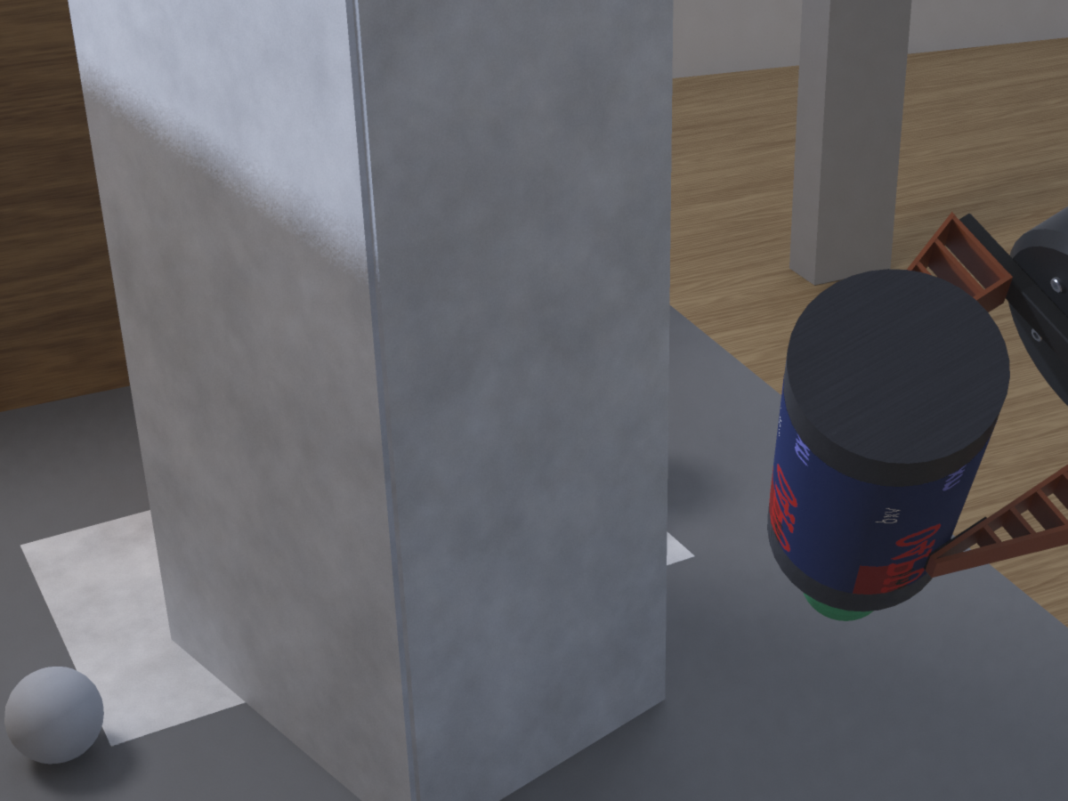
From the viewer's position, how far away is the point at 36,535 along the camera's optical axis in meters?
1.204

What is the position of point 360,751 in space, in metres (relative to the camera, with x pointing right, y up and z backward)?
(-0.097, -0.197, -0.919)

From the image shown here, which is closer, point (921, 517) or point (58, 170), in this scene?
point (921, 517)

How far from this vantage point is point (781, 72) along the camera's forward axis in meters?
4.714

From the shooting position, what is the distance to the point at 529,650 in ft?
2.982

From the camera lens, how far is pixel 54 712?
37.25 inches

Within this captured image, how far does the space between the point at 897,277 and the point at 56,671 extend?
2.210 feet

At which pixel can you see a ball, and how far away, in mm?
(53, 715), 946 mm

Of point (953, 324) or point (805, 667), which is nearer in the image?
point (953, 324)

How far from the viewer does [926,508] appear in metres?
0.448

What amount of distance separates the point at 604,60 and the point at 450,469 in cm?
21.4

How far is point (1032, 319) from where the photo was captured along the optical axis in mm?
527

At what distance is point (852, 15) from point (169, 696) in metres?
2.449

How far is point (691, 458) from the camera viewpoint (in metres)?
1.276

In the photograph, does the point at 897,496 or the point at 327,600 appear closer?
the point at 897,496

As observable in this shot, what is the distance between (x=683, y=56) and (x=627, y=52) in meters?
3.972

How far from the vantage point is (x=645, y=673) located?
991 millimetres

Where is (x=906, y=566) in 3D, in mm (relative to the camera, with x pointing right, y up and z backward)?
(111, -49, -488)
